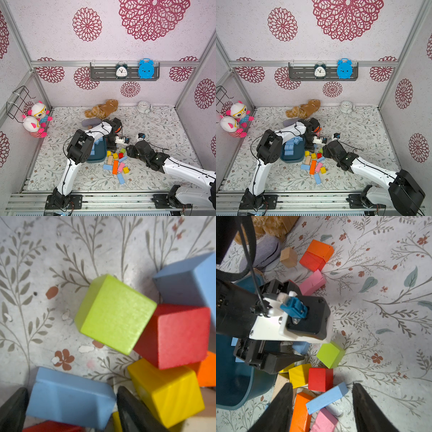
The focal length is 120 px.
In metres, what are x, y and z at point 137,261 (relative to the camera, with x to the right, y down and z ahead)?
(0.017, -0.038, 0.085)

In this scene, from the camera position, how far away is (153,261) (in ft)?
0.292

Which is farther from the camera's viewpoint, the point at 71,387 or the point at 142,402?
the point at 142,402

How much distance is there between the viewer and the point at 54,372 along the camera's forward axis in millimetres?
79

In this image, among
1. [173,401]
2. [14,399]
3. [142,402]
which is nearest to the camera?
[14,399]

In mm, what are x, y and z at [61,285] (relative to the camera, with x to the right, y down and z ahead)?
(-30, -23, 73)

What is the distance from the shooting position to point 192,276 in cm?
7.5

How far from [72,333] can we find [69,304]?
0.019 m

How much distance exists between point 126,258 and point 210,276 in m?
0.043

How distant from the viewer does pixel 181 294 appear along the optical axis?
85 millimetres

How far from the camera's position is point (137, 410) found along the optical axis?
69 mm

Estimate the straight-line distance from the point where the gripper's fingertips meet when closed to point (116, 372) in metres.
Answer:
0.034

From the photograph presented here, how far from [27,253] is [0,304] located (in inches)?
1.36

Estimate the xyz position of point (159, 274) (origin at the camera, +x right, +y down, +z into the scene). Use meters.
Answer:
(0.031, -0.030, 0.089)

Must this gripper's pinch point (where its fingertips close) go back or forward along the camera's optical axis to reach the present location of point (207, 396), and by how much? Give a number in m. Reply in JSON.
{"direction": "forward", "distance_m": 0.029}

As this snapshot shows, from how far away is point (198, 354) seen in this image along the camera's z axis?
8.2 cm

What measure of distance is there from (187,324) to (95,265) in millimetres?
60

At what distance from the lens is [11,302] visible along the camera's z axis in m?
0.064

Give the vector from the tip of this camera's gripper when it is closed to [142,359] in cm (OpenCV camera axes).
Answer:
(5.0, -2.4, 1.2)

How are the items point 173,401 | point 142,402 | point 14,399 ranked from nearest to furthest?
point 14,399 < point 173,401 < point 142,402

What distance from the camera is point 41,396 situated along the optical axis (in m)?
0.072

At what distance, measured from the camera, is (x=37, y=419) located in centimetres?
8.8

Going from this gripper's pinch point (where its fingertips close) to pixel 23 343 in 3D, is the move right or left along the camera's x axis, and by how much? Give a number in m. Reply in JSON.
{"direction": "left", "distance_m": 0.032}

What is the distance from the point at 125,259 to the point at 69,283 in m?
0.039

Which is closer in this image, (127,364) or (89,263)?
(89,263)

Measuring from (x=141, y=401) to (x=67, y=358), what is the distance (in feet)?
0.223
